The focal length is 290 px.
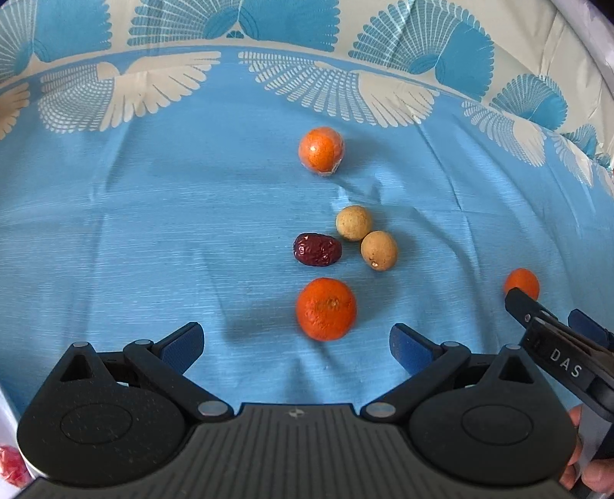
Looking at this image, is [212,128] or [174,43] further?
[174,43]

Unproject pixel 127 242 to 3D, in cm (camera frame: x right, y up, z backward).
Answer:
(-12.2, 1.0, -17.8)

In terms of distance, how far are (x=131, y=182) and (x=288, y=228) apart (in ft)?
0.44

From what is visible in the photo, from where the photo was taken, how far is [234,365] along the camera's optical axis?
15.6 centimetres

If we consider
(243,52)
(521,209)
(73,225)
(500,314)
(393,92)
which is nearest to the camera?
(73,225)

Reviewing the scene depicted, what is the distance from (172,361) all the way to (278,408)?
0.202 ft

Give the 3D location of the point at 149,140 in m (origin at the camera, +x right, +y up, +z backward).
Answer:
(-0.136, 0.106, -0.220)

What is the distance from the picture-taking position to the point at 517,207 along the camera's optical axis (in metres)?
0.26

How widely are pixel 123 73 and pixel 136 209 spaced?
0.23m

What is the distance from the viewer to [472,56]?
315mm

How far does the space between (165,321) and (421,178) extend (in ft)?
0.81

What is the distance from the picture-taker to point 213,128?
23.6 cm

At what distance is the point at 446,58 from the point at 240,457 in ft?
1.68

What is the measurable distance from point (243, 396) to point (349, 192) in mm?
167

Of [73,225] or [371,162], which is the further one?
[371,162]

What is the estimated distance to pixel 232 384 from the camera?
151 mm

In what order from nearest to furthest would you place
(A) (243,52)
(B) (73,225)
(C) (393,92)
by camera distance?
1. (B) (73,225)
2. (A) (243,52)
3. (C) (393,92)

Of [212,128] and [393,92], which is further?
[393,92]

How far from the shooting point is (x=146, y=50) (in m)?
0.26

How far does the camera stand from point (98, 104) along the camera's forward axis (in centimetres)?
23.5

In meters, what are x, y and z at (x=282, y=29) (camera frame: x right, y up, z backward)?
(-0.021, 0.293, -0.282)

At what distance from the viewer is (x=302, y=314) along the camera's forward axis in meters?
0.16

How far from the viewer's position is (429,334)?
7.19 inches
